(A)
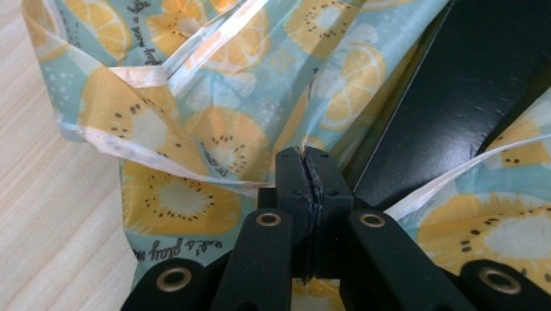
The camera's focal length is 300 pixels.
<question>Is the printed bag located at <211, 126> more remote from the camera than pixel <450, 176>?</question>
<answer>yes</answer>
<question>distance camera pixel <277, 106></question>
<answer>15.5 centimeters</answer>
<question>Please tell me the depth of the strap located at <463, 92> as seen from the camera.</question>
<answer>14.5 centimeters</answer>
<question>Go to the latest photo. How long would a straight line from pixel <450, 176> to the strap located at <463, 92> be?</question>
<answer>4.9 centimeters</answer>
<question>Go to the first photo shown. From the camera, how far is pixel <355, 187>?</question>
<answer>12.6 centimeters</answer>
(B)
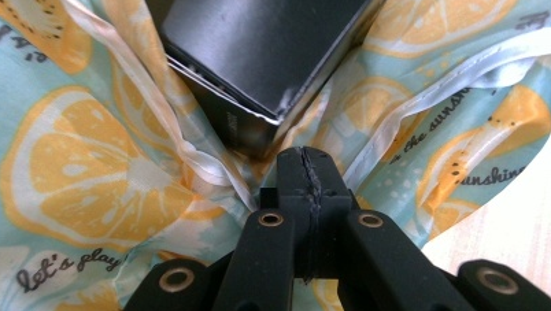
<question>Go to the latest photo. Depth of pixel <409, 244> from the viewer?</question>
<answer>6.3 centimeters</answer>
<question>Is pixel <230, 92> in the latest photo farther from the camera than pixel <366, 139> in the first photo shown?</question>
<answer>no</answer>
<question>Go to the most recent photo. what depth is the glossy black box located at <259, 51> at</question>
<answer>9.9 centimeters</answer>
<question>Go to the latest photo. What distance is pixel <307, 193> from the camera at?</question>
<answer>8.2 centimeters</answer>
